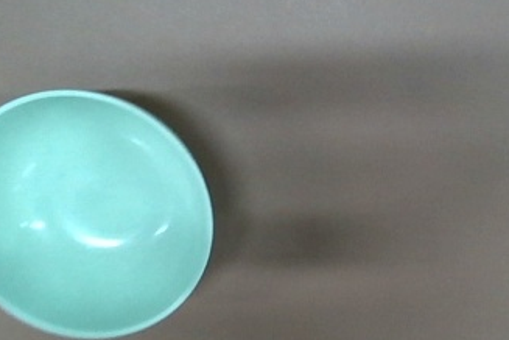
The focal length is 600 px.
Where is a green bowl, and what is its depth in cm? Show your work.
Location: (78, 203)
Edge pixels: (78, 91), (78, 337)
Size in pixels = 337 - 91 = 246 px
Real size: about 13.4 cm
Distance = focal length * real size / size in pixels = 600 * 13.4 / 246 = 32.7 cm
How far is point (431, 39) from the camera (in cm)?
32.7
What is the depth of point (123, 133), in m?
0.333
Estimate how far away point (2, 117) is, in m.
0.301
